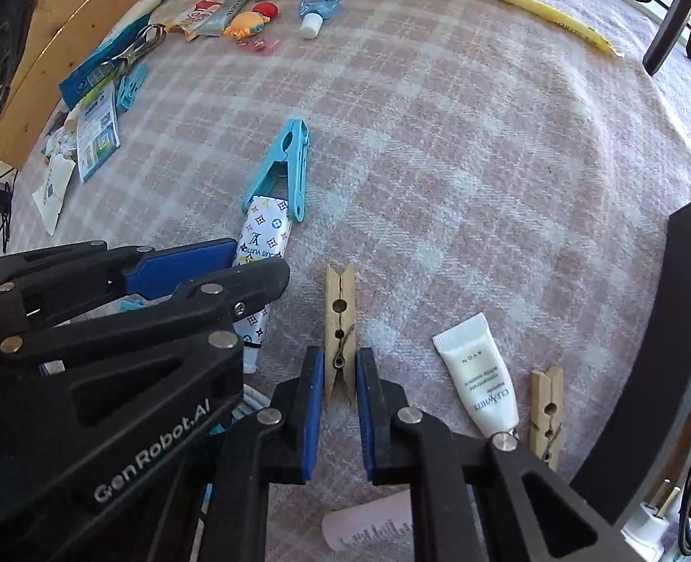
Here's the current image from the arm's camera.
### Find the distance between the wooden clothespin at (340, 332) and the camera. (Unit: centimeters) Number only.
12.1

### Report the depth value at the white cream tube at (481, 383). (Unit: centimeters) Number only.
11.1

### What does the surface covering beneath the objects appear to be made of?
The surface covering appears to be made of woven fabric.

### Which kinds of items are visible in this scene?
The scene includes clothespins, small tubes, packets, a patterned white item, a yellow stick-like object and a black robotic gripper on a checked cloth.

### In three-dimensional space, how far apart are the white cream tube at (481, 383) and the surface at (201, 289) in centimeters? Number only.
10.7

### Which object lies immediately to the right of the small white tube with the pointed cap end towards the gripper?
A wooden clothespin

